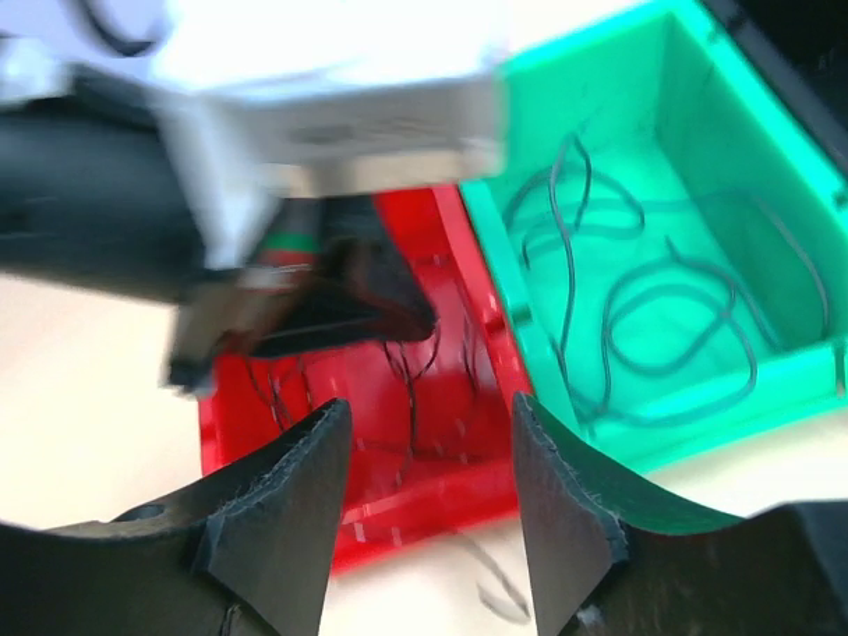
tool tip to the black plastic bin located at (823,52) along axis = 8.1 inches
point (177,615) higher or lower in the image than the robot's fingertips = Lower
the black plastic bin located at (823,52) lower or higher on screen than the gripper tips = Higher
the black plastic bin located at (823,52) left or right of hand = Right
